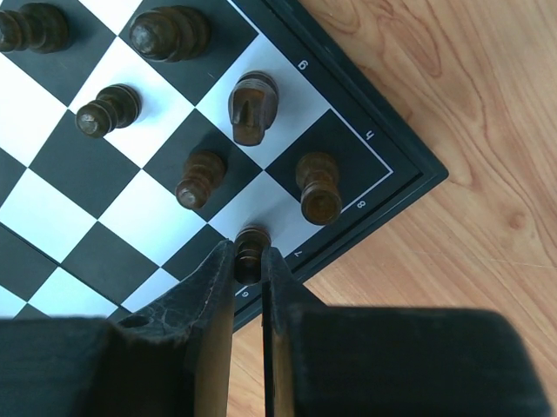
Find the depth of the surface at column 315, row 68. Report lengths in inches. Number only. 5.1
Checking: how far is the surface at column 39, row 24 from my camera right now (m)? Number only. 0.114
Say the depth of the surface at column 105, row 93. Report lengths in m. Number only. 0.126
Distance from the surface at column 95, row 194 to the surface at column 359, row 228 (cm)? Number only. 11.4
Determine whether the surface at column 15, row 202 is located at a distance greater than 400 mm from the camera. No
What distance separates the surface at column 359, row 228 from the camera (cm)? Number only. 15.9
